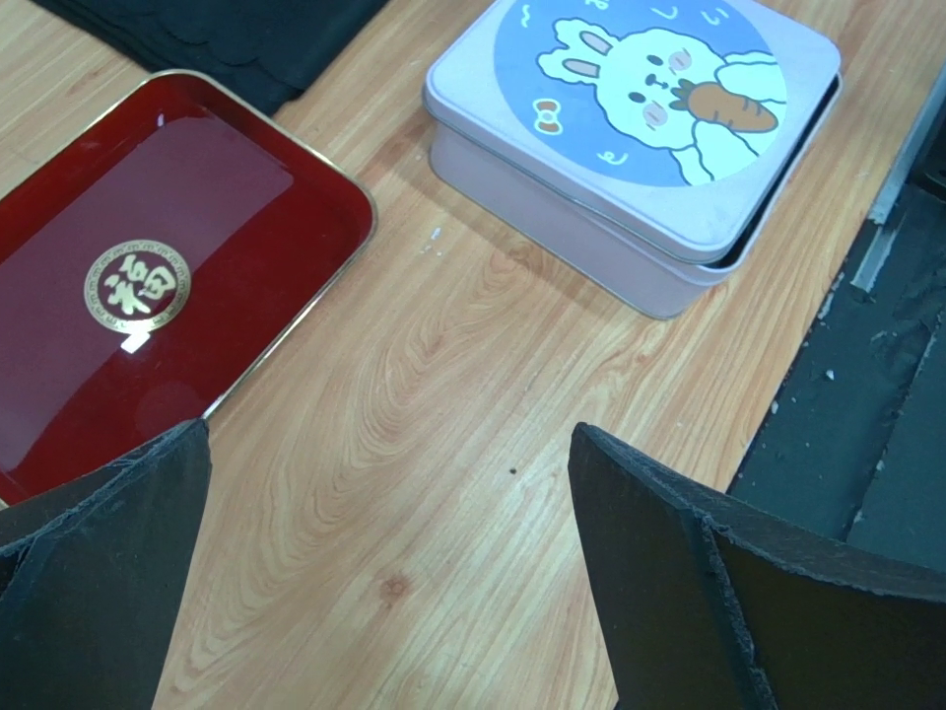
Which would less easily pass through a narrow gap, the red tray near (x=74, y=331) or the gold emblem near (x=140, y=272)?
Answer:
The red tray.
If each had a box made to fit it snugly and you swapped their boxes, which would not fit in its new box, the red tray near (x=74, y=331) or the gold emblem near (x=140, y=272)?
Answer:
The red tray.
